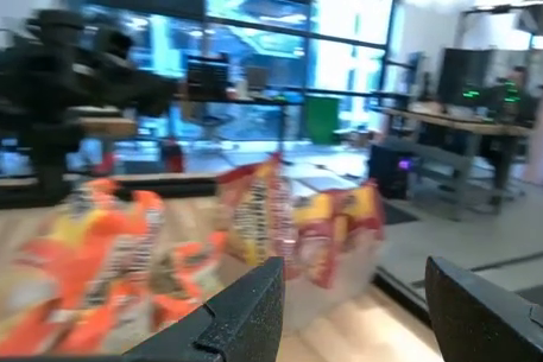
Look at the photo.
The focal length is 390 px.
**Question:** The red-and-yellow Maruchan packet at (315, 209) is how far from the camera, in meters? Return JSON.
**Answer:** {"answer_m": 0.405}

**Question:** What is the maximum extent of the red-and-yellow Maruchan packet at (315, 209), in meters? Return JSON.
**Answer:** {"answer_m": 0.098}

